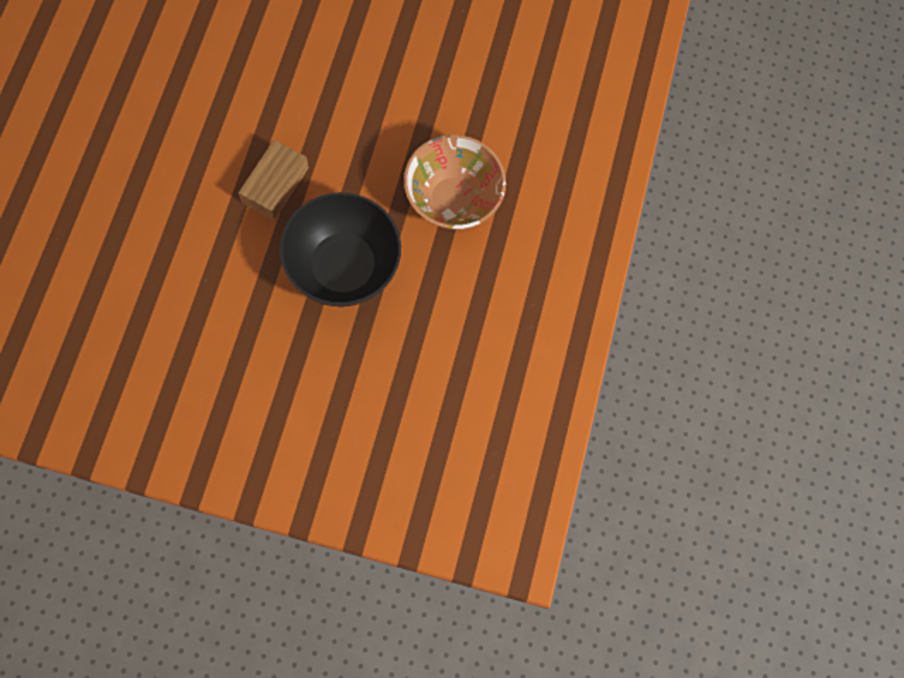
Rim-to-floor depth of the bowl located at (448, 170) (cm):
4.0
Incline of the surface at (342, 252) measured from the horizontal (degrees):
0
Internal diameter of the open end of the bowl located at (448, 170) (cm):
9.8
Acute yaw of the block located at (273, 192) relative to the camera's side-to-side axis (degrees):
62
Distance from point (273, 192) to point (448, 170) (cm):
18.5
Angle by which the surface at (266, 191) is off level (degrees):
0
